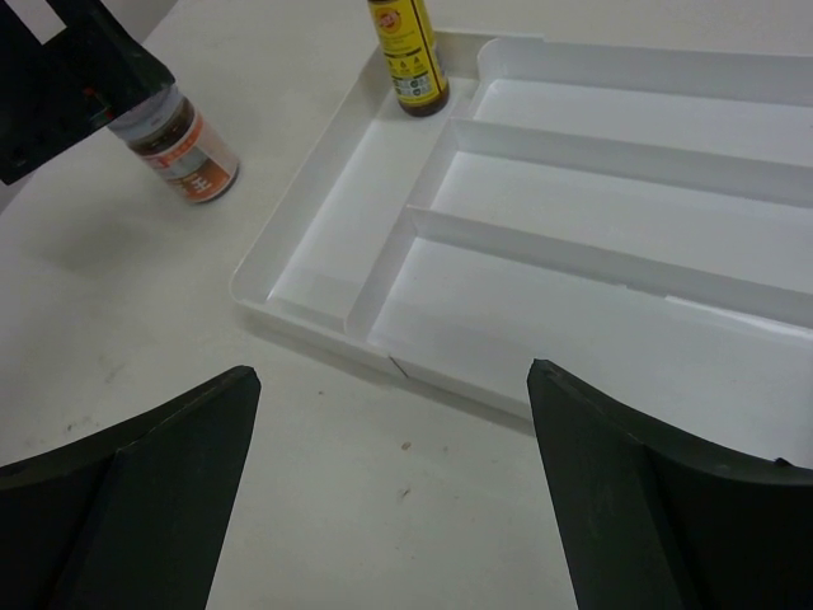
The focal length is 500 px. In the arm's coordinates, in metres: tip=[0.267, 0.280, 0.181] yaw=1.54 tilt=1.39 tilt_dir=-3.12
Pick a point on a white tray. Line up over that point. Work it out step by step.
White tray: pixel (600, 215)
Spot straight below the gripper: (481, 476)
Offset right in the image ≈ 0.094 m
Offset up in the image ≈ 0.160 m
Image right, in the arm's axes = (cos(yaw), sin(yaw)) = (cos(1.54), sin(1.54)) = (0.031, 1.000)
Image up, in the arm's axes = (-sin(yaw), cos(yaw)) = (-1.000, 0.031)
Move = offset right × image right + offset up × image up = 0.094 × (0.031, 1.000) + 0.160 × (-1.000, 0.031) = (-0.157, 0.099) m
Target = tip + move = (0.267, 0.280) + (-0.157, 0.099) = (0.110, 0.379) m
Distance to move = √((-0.157)² + 0.099²) = 0.186 m
Already lined up (within 0.02 m)? 0.186 ≥ 0.02, so no
